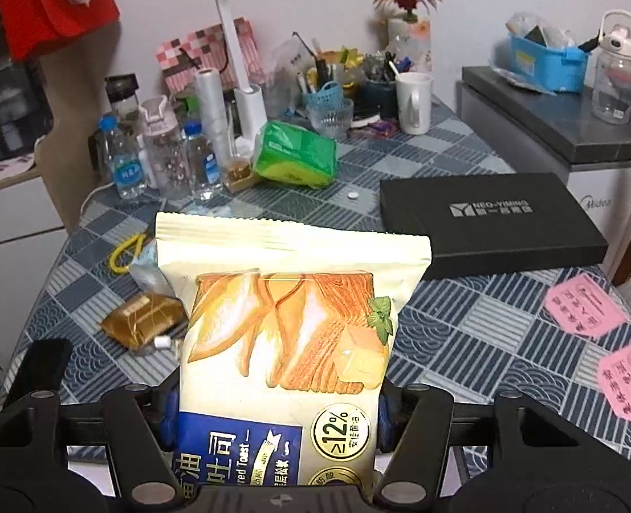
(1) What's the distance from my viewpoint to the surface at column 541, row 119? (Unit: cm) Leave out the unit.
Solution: 80.2
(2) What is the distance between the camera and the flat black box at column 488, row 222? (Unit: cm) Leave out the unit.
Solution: 58.5
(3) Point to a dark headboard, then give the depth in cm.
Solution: not in view
